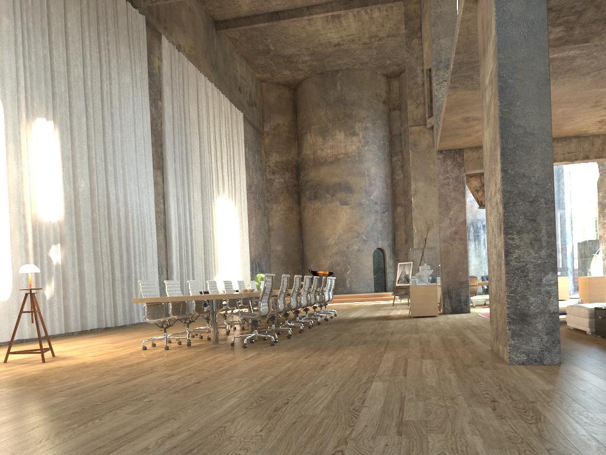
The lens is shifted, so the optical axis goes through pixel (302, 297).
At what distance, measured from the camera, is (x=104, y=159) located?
12.6 meters

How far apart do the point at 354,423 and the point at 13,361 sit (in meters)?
5.71

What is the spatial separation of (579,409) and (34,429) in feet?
10.9

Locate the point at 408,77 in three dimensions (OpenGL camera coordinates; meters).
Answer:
(3.87, 8.10, -19.16)

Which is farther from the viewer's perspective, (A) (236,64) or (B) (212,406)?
(A) (236,64)

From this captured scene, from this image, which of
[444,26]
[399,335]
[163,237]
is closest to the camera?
[399,335]

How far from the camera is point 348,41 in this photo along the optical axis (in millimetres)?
23075

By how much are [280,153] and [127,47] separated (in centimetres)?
1417

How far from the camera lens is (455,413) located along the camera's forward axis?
314cm

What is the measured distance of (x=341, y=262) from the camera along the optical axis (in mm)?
26292

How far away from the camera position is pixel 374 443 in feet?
8.62

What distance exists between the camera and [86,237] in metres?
11.7

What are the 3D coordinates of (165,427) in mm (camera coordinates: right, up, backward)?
(-832, -782, -3143)

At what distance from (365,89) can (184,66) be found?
38.5 ft

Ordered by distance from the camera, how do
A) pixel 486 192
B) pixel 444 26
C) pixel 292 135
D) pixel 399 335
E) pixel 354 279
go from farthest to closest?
1. pixel 292 135
2. pixel 354 279
3. pixel 444 26
4. pixel 399 335
5. pixel 486 192

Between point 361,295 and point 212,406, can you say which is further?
point 361,295

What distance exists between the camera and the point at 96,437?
2991 mm

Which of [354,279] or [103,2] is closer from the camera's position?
[103,2]

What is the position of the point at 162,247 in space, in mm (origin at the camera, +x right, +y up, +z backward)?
(-4213, 1496, -15591)

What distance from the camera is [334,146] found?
85.9 feet

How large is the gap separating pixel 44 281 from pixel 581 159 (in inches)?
462

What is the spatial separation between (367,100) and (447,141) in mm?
16166

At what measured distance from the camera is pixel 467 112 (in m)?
9.55
